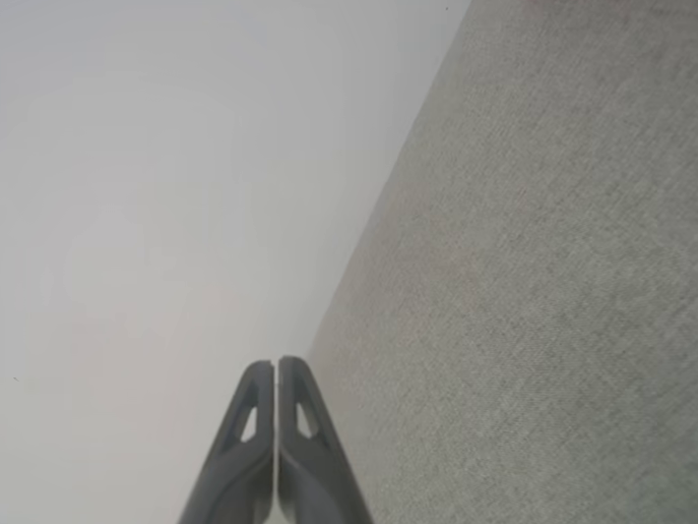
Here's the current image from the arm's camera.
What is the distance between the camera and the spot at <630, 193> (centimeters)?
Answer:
17.9cm
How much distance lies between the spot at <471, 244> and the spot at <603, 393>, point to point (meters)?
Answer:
0.099m
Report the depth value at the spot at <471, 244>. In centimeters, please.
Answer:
25.2cm
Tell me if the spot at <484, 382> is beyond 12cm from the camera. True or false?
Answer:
True
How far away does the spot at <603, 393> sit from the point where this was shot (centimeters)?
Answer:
17.0cm
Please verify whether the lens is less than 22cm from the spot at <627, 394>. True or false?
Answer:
True
